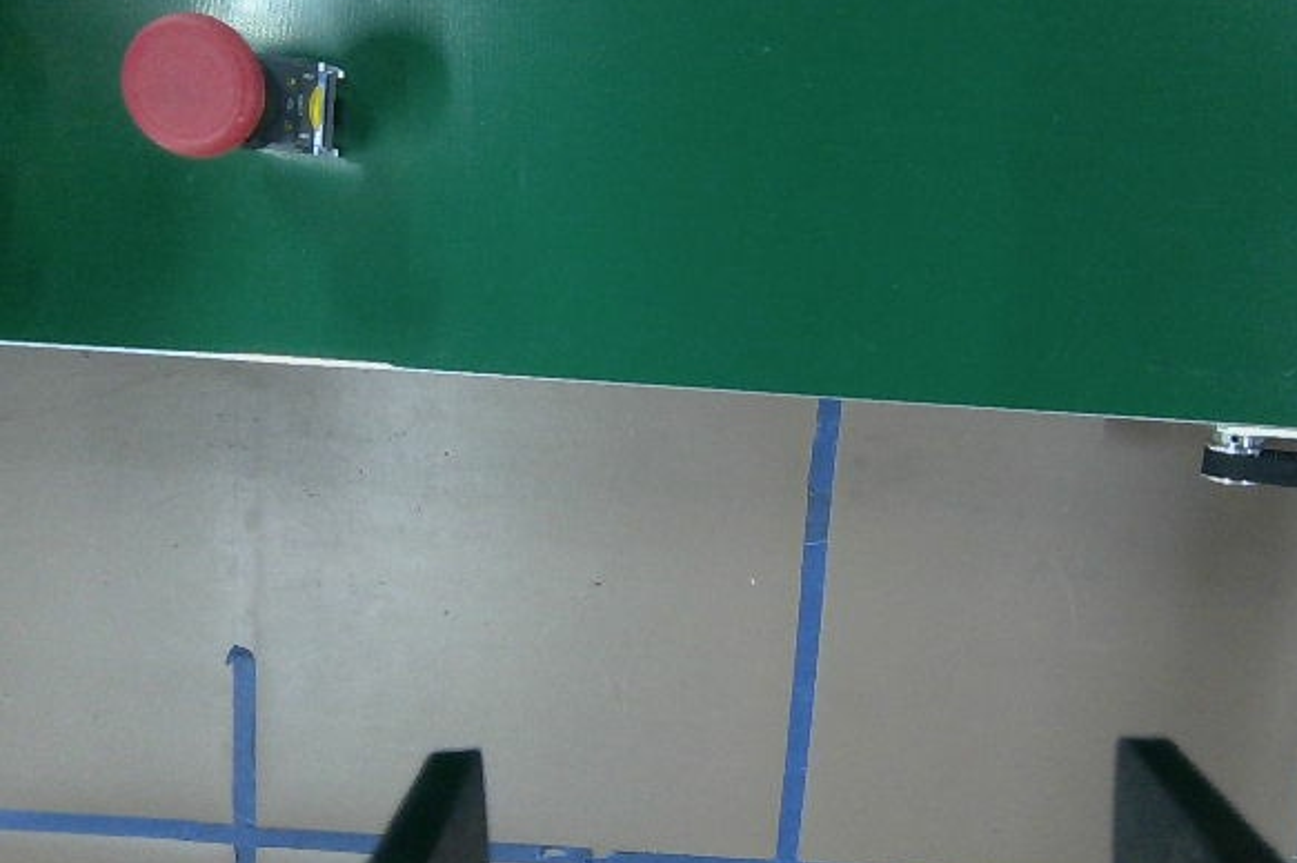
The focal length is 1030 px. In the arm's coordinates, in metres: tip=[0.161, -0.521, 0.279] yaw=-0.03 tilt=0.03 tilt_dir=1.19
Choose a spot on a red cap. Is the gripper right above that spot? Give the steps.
Red cap: at (194, 90)
Going straight down, the gripper lands at: (745, 479)
Error right in the image ≈ -0.153 m
Error up in the image ≈ 0.136 m
Image right, in the arm's axes = (cos(yaw), sin(yaw)) = (cos(-0.03), sin(-0.03)) = (1.000, -0.030)
Image up, in the arm's axes = (-sin(yaw), cos(yaw)) = (0.030, 1.000)
Move = error right × image right + error up × image up = -0.153 × (1.000, -0.030) + 0.136 × (0.030, 1.000) = (-0.149, 0.141) m
Goal = tip + move = (0.161, -0.521) + (-0.149, 0.141) = (0.012, -0.380) m
Distance to move = √((-0.149)² + 0.141²) = 0.205 m
Lined up (within 0.02 m)? 0.205 ≥ 0.02, so no
